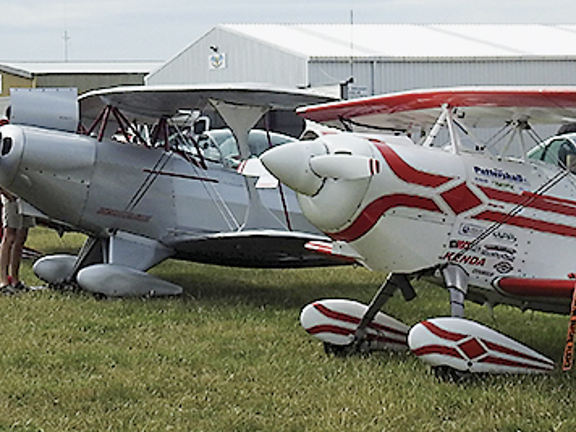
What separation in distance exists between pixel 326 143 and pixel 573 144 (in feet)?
5.28

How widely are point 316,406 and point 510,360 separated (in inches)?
49.7

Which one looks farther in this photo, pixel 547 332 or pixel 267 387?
pixel 547 332

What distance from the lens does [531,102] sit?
7483 mm

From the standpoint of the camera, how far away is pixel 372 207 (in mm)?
7239

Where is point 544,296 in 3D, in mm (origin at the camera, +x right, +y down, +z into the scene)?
(1401, 442, 7447)

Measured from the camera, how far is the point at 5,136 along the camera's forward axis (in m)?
11.0

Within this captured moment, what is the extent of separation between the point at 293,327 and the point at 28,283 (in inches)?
166

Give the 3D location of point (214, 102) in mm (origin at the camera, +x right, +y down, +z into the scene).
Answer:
(-601, -924, 11068)

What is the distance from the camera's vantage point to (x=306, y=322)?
8192 mm

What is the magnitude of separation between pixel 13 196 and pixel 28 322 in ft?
6.75

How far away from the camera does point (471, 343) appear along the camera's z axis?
7.19 metres

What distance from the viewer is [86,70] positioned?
158ft

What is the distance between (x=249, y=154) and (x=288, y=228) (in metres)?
0.75

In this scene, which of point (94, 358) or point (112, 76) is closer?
point (94, 358)

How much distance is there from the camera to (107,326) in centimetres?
950

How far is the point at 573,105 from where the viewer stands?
24.2 ft

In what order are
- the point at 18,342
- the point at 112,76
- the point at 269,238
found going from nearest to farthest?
1. the point at 18,342
2. the point at 269,238
3. the point at 112,76

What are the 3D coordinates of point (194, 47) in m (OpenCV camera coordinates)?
(-2.62, -4.75, 38.27)

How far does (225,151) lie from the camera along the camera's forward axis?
41.2ft

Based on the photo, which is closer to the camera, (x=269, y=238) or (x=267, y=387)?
(x=267, y=387)

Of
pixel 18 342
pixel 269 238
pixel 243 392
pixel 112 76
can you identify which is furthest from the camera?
pixel 112 76

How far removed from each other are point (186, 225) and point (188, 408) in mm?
5179
